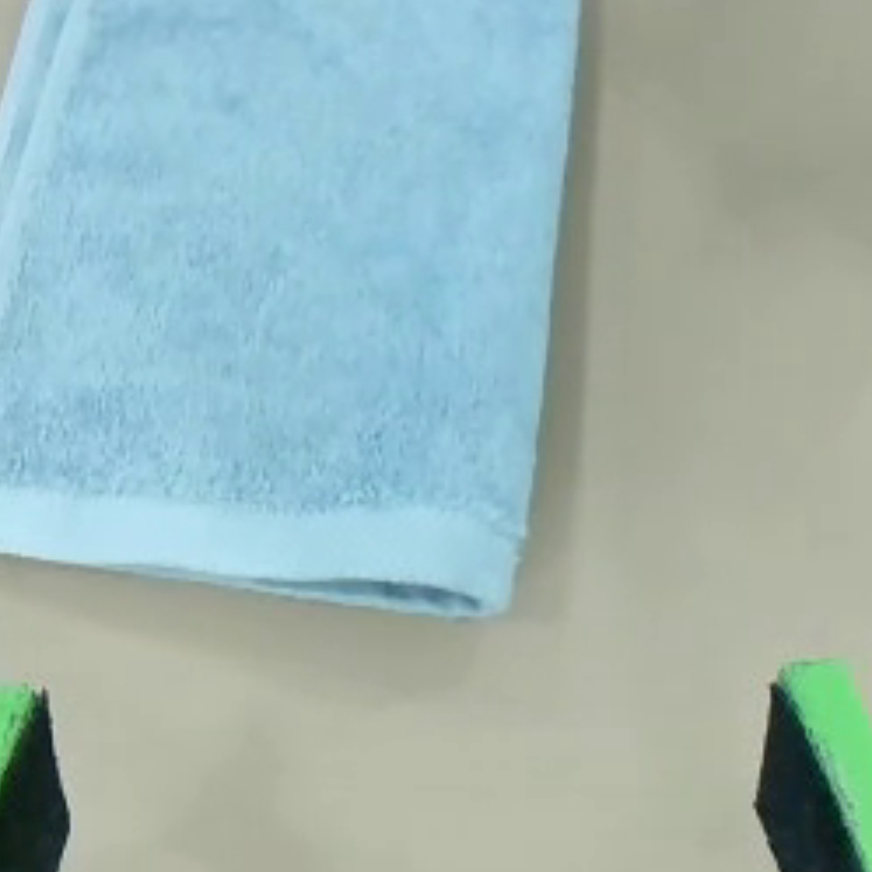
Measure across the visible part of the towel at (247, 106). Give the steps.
True size ≈ 17.7 cm
Opposite edges: (12, 72), (570, 153)
Size in pixels = √((570 - 12)² + (153 - 72)²) = 564 px
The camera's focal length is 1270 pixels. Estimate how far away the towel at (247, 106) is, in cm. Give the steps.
Depth = focal length × true size / size in pixels = 1270 × 17.7 / 564 = 39.9 cm
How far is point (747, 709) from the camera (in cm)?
30.9
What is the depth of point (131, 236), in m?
0.362
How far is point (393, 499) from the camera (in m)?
0.331
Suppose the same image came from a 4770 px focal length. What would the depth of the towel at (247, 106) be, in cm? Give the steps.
Depth = focal length × true size / size in pixels = 4770 × 17.7 / 564 = 149.7 cm
